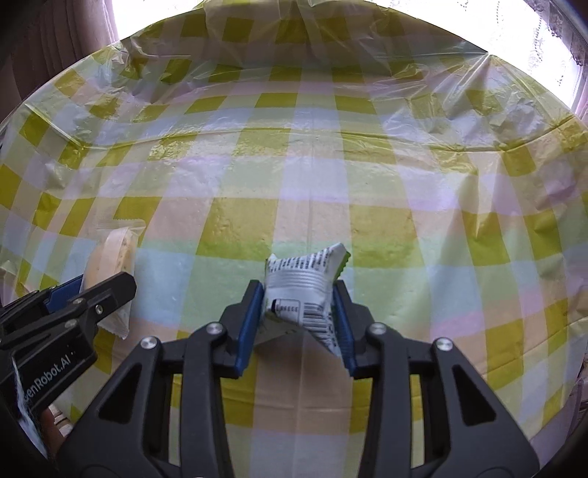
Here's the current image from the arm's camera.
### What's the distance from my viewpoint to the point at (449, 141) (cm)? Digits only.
22.9

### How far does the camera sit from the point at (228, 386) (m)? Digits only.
0.105

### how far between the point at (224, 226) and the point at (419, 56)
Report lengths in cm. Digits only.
44.5

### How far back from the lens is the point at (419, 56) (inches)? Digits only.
11.1

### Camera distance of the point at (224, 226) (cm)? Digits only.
16.6

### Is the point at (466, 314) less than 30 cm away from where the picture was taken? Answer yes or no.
yes

